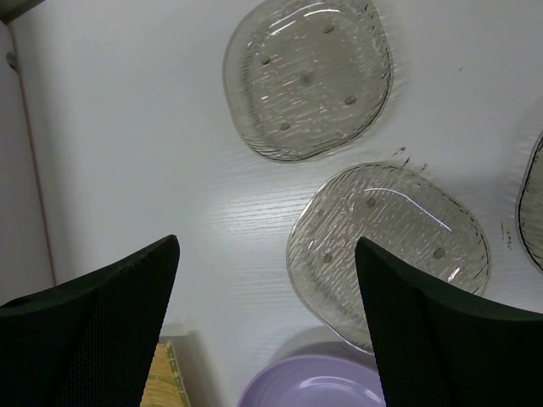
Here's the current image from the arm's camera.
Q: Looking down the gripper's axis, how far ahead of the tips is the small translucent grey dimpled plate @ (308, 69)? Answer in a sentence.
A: The along-axis distance from the fingertips to the small translucent grey dimpled plate @ (308, 69) works out to 19.7 centimeters.
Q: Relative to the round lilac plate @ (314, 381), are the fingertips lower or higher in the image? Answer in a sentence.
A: The fingertips are higher in the image.
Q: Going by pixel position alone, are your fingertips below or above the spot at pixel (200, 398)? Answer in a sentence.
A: The fingertips appear above the spot at pixel (200, 398) in the shot.
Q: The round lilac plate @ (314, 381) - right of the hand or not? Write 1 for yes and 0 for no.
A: 1
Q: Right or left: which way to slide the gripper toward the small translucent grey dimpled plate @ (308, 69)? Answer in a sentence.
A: To bring the tool in line with the small translucent grey dimpled plate @ (308, 69), nudge it right.
